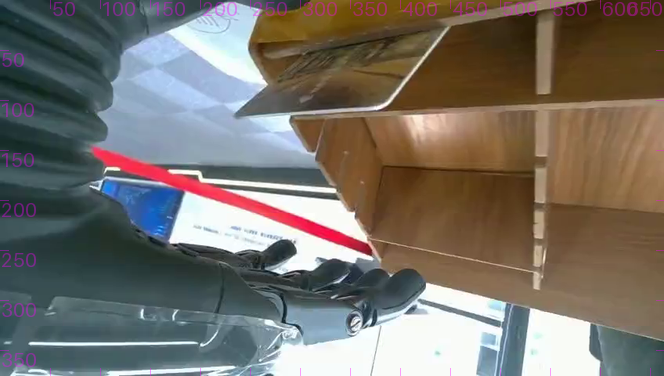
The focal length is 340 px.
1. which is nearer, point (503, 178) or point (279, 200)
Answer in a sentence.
Weighing point (503, 178) against point (279, 200) for camera distance, the nearer is point (503, 178).
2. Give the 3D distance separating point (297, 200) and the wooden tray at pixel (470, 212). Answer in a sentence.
Measured point to point, point (297, 200) and the wooden tray at pixel (470, 212) are 3.6 m apart.
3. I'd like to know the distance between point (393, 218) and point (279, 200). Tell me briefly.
The distance of point (393, 218) from point (279, 200) is about 3.8 m.
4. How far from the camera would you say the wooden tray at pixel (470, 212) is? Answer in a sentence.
The wooden tray at pixel (470, 212) appears at a camera distance of 0.2 m.
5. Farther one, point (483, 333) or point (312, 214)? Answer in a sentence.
Seen from the camera, of point (483, 333) and point (312, 214) the further one is point (312, 214).
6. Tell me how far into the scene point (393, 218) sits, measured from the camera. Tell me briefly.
The photo places point (393, 218) at a depth of 0.2 m.
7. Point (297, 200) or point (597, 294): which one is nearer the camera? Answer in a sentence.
Of point (297, 200) and point (597, 294), nearest the camera position is point (597, 294).
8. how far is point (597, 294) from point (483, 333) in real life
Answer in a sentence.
The segment joining point (483, 333) and point (597, 294) has a length of 3.3 m.
